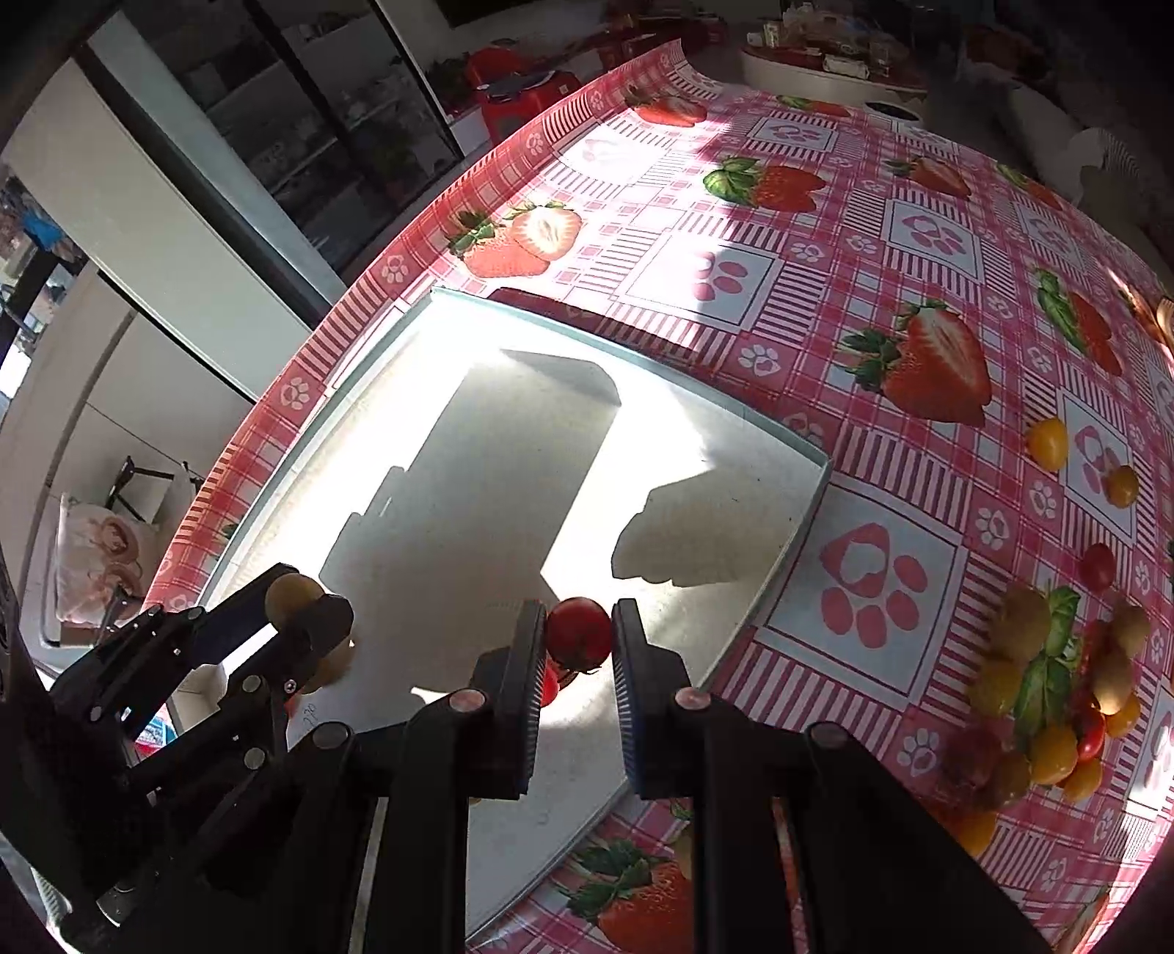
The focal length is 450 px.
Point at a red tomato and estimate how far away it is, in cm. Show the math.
Location: (577, 624)
Endpoints: (578, 596), (578, 671)
Apparent size = 671 - 596 = 75 px
True size ≈ 2.1 cm
Depth = focal length · true size / apparent size = 450 · 2.1 / 75 = 12.6 cm
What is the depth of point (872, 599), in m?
0.133
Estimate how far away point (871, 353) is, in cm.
16.8
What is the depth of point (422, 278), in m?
0.242
